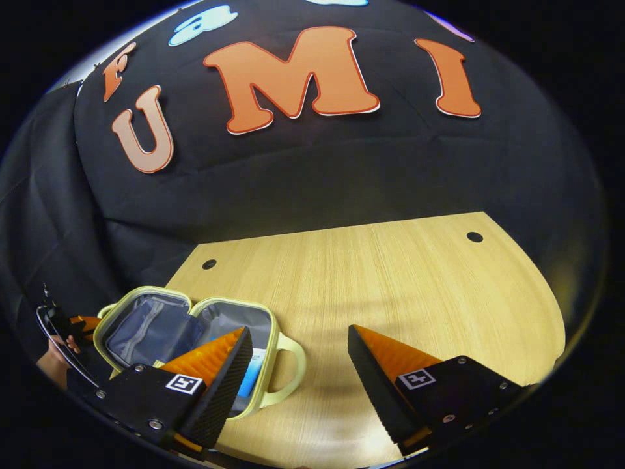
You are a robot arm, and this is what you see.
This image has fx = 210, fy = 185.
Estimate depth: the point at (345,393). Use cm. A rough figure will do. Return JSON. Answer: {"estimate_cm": 24}
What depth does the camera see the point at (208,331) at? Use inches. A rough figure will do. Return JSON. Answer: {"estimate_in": 15}
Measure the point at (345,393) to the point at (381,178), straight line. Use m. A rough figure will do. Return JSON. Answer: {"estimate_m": 0.53}
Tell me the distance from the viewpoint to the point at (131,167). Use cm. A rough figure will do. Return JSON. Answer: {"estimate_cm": 45}
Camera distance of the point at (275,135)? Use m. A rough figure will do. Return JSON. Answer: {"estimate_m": 0.42}
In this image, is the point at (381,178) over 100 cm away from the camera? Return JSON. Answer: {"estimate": false}
